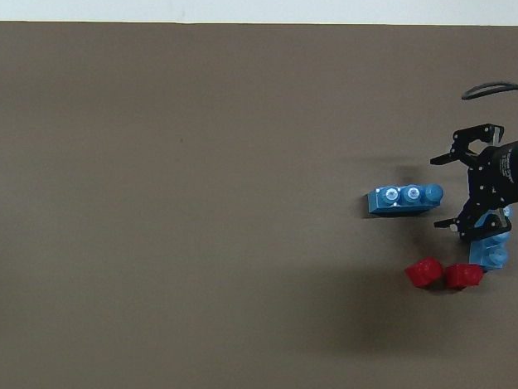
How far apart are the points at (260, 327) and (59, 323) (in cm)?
30.1
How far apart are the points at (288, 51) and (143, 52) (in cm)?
22.7
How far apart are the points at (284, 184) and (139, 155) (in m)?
0.228
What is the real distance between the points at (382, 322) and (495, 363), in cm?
17.7
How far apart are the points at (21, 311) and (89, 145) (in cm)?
27.3
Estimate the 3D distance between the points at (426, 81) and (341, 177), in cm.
20.5
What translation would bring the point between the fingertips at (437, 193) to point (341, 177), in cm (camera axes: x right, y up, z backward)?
-12.4, 3.2, -4.9
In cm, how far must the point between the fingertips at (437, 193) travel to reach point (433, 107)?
15.6
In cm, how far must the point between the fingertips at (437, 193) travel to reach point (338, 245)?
15.7
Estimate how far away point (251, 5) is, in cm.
90.3
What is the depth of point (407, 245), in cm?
85.7
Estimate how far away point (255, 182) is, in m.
0.876
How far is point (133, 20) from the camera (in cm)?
89.7
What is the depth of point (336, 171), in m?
0.877
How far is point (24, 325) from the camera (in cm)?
84.7
